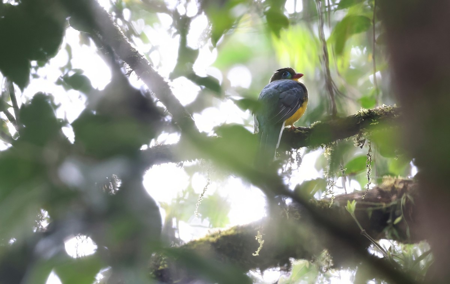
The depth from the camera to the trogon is 113.7 cm.
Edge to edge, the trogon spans 10.5 cm.
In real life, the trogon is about 25.0 cm long.
